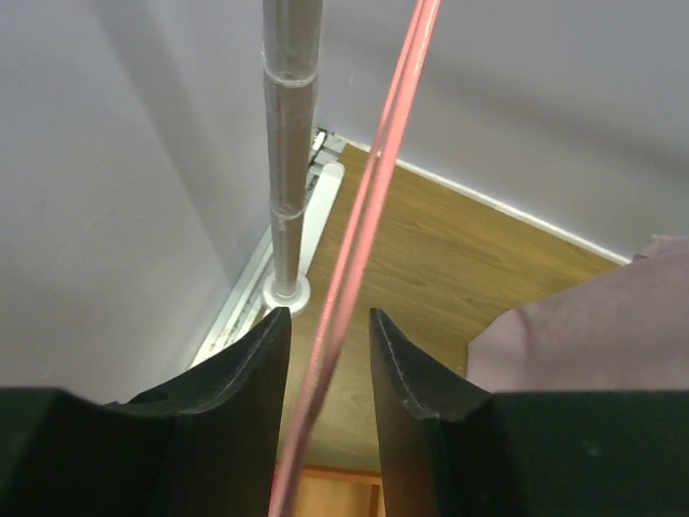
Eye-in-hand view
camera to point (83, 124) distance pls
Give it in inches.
7.3in
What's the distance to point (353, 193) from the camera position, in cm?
57.6cm
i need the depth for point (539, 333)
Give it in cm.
46.8cm
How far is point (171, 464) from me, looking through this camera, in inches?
2.0in
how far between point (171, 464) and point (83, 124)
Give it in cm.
18.6cm
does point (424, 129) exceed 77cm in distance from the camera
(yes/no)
No
